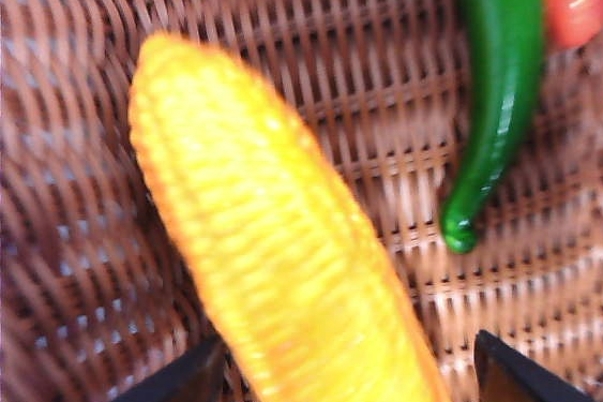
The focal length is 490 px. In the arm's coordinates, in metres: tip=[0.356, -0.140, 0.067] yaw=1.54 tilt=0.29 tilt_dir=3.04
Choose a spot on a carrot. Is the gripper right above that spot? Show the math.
Carrot: at (573, 4)
Spot straight below the gripper: (354, 346)
Error right in the picture ≈ 0.061 m
Error up in the picture ≈ 0.089 m
Picture right, in the arm's axes = (cos(yaw), sin(yaw)) = (cos(1.54), sin(1.54)) = (0.031, 1.000)
Picture up, in the arm's axes = (-sin(yaw), cos(yaw)) = (-1.000, 0.031)
Move = error right · picture right + error up · picture up = 0.061 · (0.031, 1.000) + 0.089 · (-1.000, 0.031) = (-0.087, 0.064) m
Goal = tip + move = (0.356, -0.140) + (-0.087, 0.064) = (0.269, -0.076) m
Distance to move = √((-0.087)² + 0.064²) = 0.108 m
Lined up (within 0.02 m)? 0.108 ≥ 0.02, so no
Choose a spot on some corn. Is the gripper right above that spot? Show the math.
Corn: at (301, 295)
Spot straight below the gripper: (354, 346)
Error right in the picture ≈ -0.011 m
Error up in the picture ≈ 0.016 m
Picture right, in the arm's axes = (cos(yaw), sin(yaw)) = (cos(1.54), sin(1.54)) = (0.031, 1.000)
Picture up, in the arm's axes = (-sin(yaw), cos(yaw)) = (-1.000, 0.031)
Move = error right · picture right + error up · picture up = -0.011 · (0.031, 1.000) + 0.016 · (-1.000, 0.031) = (-0.016, -0.011) m
Goal = tip + move = (0.356, -0.140) + (-0.016, -0.011) = (0.340, -0.151) m
Distance to move = √((-0.016)² + (-0.011)²) = 0.019 m
Lined up (within 0.02 m)? 0.019 < 0.02, so yes
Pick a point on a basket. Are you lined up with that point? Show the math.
Basket: at (322, 79)
Spot straight below the gripper: (354, 346)
Error right in the picture ≈ -0.008 m
Error up in the picture ≈ 0.074 m
Picture right, in the arm's axes = (cos(yaw), sin(yaw)) = (cos(1.54), sin(1.54)) = (0.031, 1.000)
Picture up, in the arm's axes = (-sin(yaw), cos(yaw)) = (-1.000, 0.031)
Move = error right · picture right + error up · picture up = -0.008 · (0.031, 1.000) + 0.074 · (-1.000, 0.031) = (-0.074, -0.006) m
Goal = tip + move = (0.356, -0.140) + (-0.074, -0.006) = (0.282, -0.146) m
Distance to move = √((-0.074)² + (-0.006)²) = 0.074 m
Lined up (within 0.02 m)? 0.074 ≥ 0.02, so no
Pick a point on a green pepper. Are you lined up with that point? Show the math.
Green pepper: at (493, 113)
Spot straight below the gripper: (354, 346)
Error right in the picture ≈ 0.039 m
Error up in the picture ≈ 0.060 m
Picture right, in the arm's axes = (cos(yaw), sin(yaw)) = (cos(1.54), sin(1.54)) = (0.031, 1.000)
Picture up, in the arm's axes = (-sin(yaw), cos(yaw)) = (-1.000, 0.031)
Move = error right · picture right + error up · picture up = 0.039 · (0.031, 1.000) + 0.060 · (-1.000, 0.031) = (-0.059, 0.041) m
Goal = tip + move = (0.356, -0.140) + (-0.059, 0.041) = (0.297, -0.099) m
Distance to move = √((-0.059)² + 0.041²) = 0.072 m
Lined up (within 0.02 m)? 0.072 ≥ 0.02, so no
